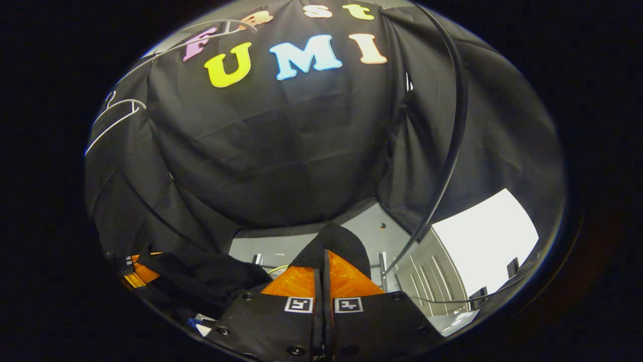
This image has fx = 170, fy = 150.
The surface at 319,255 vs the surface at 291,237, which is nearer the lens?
The surface at 319,255, it seems.
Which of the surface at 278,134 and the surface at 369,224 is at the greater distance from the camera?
Probably the surface at 369,224.
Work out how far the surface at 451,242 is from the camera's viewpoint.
The depth is 285 millimeters.
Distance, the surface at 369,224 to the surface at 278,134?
Around 858 millimeters, point to point.
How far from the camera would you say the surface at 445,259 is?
267 millimeters, roughly.
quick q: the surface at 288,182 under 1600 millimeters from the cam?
yep
